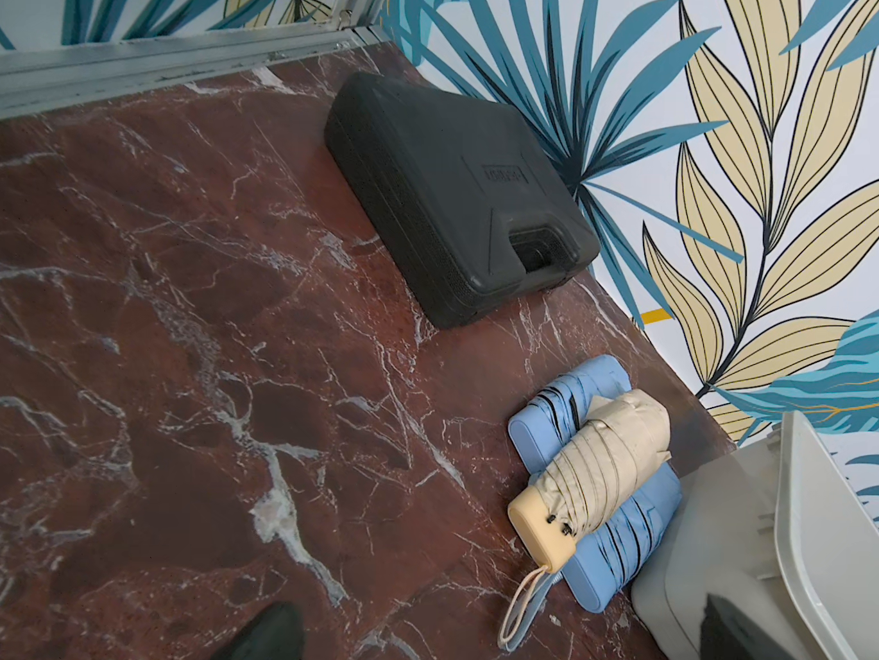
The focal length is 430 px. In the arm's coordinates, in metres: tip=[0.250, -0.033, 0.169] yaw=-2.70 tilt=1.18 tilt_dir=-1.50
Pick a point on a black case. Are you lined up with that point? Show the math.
Black case: pixel (487, 236)
Spot straight below the gripper: (261, 645)
Error right in the image ≈ 0.076 m
Error up in the image ≈ 0.258 m
Image right, in the arm's axes = (cos(yaw), sin(yaw)) = (cos(-2.70), sin(-2.70)) = (-0.904, -0.427)
Image up, in the arm's axes = (-sin(yaw), cos(yaw)) = (0.427, -0.904)
Move = error right × image right + error up × image up = 0.076 × (-0.904, -0.427) + 0.258 × (0.427, -0.904) = (0.041, -0.266) m
New position = tip + move = (0.250, -0.033) + (0.041, -0.266) = (0.291, -0.299) m
Distance to move = √(0.041² + (-0.266)²) = 0.269 m
Lined up (within 0.02 m)? 0.269 ≥ 0.02, so no
